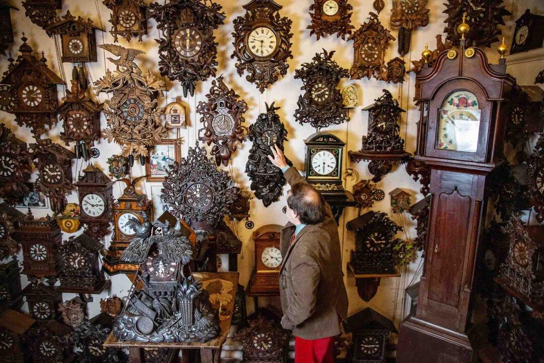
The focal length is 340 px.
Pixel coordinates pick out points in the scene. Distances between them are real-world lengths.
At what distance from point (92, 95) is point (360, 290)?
3.32m

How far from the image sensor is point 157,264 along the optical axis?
2.36 metres

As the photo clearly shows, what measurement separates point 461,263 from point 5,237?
167 inches

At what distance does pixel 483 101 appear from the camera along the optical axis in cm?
247

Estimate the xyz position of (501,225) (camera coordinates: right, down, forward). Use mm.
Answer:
(1978, 375, 2965)

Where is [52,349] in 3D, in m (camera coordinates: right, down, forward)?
(-2.28, 1.75, 3.59)

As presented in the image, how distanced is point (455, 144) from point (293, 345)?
2573mm

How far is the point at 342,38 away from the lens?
10.6 feet

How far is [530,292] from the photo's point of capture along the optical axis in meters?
2.32

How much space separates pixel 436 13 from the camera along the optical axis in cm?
318

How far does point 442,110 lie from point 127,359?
12.7ft

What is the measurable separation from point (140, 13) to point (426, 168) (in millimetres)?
2901

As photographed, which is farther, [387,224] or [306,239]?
[387,224]

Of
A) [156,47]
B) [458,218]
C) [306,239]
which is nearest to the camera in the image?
[306,239]

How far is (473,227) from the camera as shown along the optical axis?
2627 mm

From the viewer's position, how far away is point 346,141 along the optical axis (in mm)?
3422

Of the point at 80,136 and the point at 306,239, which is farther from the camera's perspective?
the point at 80,136

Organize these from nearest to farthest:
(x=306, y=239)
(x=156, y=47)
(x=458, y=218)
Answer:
(x=306, y=239) < (x=458, y=218) < (x=156, y=47)

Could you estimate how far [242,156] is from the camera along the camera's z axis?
134 inches

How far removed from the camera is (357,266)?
135 inches

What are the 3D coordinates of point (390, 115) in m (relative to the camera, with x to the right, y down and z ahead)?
(1.10, -0.61, 3.21)

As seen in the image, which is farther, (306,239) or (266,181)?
(266,181)

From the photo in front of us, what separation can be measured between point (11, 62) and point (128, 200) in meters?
1.64
